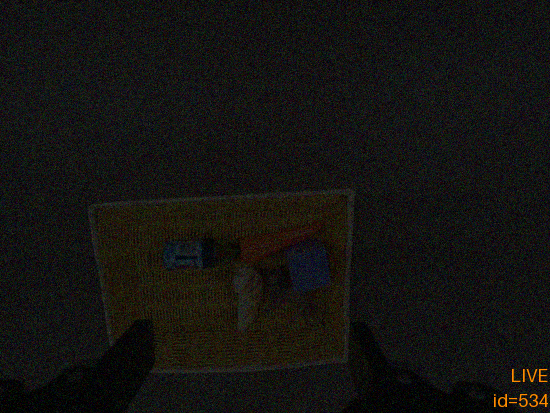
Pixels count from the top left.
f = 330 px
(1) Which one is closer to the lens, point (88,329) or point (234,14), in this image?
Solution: Point (234,14)
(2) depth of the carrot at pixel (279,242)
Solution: 21.0 in
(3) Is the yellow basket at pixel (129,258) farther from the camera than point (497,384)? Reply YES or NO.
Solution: NO
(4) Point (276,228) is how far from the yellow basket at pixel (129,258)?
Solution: 9.8 in
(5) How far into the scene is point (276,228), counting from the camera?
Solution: 21.9 in
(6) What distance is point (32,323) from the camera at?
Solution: 22.6 in
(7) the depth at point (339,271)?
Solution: 20.6 in
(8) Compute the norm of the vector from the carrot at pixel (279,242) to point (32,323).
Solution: 18.0 in
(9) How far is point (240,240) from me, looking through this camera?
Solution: 21.9 in
